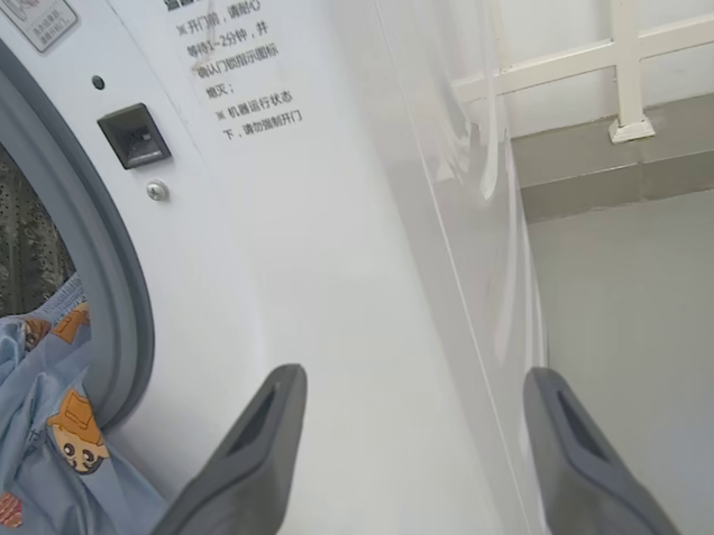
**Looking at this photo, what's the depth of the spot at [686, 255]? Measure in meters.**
0.682 meters

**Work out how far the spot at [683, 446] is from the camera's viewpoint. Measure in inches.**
18.9 inches

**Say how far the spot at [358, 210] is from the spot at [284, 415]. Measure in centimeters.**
9.9 centimeters

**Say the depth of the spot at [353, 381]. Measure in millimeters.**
225 millimeters

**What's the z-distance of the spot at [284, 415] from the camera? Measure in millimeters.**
90 millimeters

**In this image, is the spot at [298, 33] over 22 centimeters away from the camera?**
no

